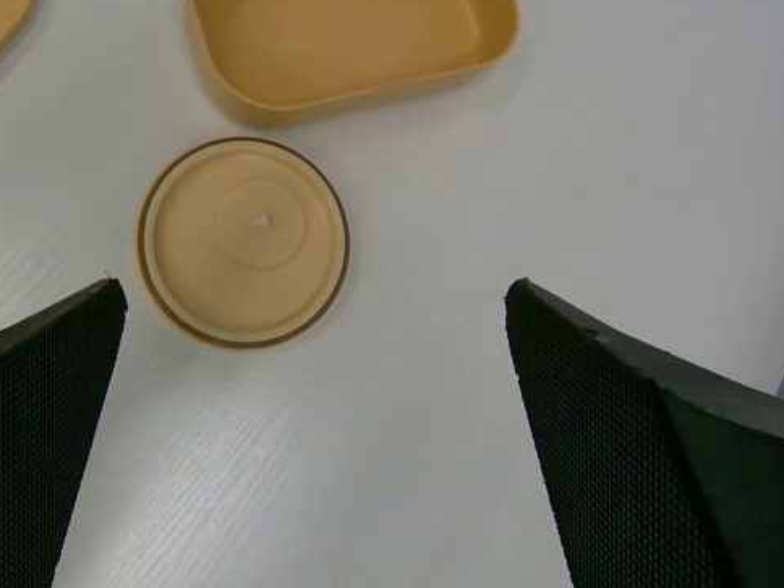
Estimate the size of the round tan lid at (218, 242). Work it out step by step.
Physical size ≈ 10.8 cm
Endpoints: (138, 242), (347, 242)
Size in pixels = 347 - 138 = 209 px
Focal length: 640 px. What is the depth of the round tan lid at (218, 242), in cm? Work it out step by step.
Distance from the camera = focal length * physical size / size in pixels = 640 * 10.8 / 209 = 33.1 cm
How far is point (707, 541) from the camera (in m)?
0.073
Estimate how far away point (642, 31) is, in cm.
45.6
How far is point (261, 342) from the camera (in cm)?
32.3
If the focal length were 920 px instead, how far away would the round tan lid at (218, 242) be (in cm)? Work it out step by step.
Distance from the camera = focal length * physical size / size in pixels = 920 * 10.8 / 209 = 47.5 cm
